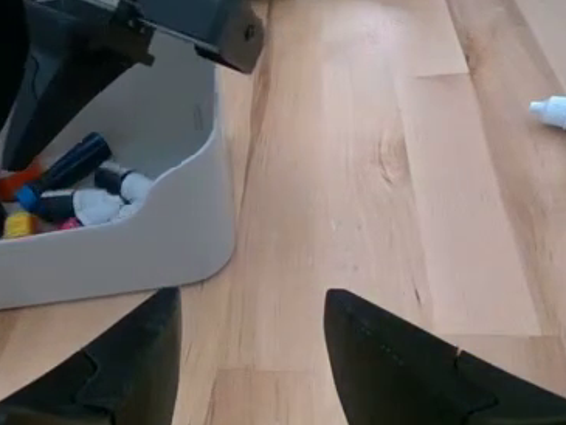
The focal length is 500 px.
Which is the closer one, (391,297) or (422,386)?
(422,386)

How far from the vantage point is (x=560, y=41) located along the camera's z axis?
1.183ft

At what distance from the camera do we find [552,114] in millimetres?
297

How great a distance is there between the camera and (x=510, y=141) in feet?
0.984

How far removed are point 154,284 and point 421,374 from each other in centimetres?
19.4

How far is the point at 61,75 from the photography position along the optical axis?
191 mm

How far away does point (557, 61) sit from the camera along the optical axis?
1.136 feet

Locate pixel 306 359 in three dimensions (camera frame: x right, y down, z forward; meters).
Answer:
(0.009, 0.064, 0.219)

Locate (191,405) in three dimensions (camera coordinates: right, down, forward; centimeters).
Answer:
(-3.9, 8.2, 20.8)

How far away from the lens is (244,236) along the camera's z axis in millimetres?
270

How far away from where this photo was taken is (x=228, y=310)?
0.784 feet

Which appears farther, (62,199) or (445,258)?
(62,199)

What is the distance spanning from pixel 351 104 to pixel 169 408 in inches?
10.96

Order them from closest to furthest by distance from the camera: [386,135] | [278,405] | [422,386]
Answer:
[422,386]
[278,405]
[386,135]

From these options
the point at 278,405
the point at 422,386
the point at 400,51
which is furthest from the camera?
the point at 400,51

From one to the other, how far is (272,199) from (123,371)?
0.733ft

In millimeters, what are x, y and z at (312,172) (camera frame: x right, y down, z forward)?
(16, -23, 299)

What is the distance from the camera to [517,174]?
0.925 ft

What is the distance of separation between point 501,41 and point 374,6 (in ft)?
0.346

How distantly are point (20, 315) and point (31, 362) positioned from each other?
3.1 centimetres

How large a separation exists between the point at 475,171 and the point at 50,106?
218mm

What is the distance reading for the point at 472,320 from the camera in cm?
22.6

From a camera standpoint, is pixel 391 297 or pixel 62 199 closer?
pixel 391 297
